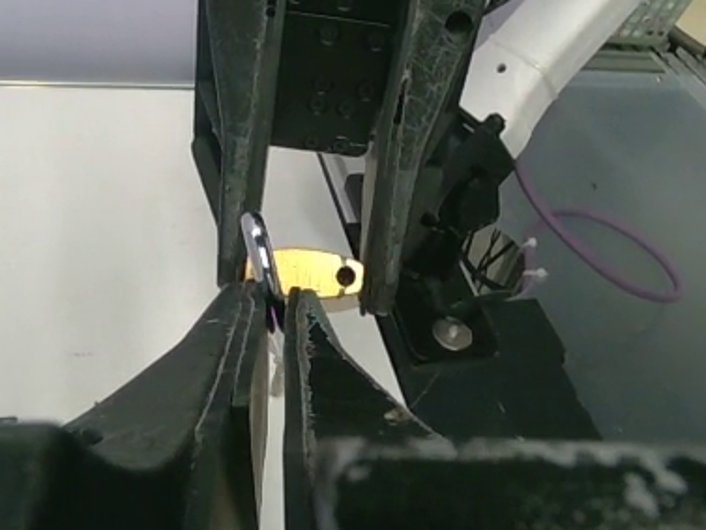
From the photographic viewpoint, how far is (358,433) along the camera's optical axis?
3.05 inches

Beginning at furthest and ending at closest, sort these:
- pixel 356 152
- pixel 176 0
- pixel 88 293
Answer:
pixel 176 0 > pixel 88 293 > pixel 356 152

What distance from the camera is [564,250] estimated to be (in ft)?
2.170

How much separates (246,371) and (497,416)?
44.6 cm

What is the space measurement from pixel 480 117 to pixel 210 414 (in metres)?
0.425

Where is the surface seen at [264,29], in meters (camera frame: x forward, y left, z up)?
(0.197, 0.024, 0.065)

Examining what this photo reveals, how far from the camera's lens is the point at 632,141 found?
0.813 meters

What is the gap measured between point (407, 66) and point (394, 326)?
0.368 metres

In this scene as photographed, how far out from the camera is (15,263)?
0.512 metres

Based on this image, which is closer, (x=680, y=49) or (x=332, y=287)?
(x=332, y=287)

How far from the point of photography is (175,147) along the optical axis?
0.638 m

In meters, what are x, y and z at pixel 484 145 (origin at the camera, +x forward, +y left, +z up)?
(0.476, -0.084, 0.078)

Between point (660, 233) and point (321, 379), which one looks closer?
point (321, 379)

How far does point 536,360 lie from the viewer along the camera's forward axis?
56.5cm

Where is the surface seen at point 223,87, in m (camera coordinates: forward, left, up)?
(0.196, 0.035, 0.049)

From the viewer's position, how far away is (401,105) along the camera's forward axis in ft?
0.655

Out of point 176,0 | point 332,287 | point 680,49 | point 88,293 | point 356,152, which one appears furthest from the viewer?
point 680,49

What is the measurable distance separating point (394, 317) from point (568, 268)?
0.180 m

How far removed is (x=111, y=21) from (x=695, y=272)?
59.6 centimetres

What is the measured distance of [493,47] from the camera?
1.575ft

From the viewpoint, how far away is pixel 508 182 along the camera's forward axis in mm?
707

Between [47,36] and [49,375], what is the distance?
380 millimetres
